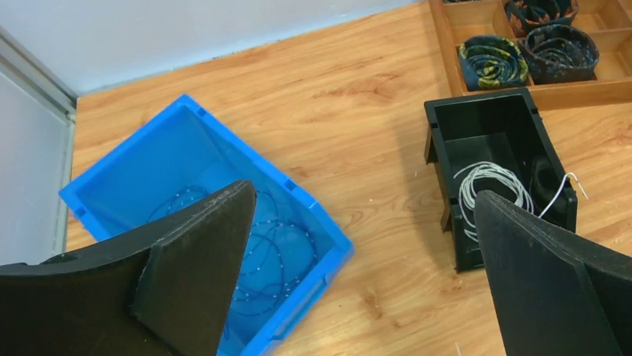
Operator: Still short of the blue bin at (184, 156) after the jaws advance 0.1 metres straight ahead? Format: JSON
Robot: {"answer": true}
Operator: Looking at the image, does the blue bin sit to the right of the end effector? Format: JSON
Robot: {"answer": false}
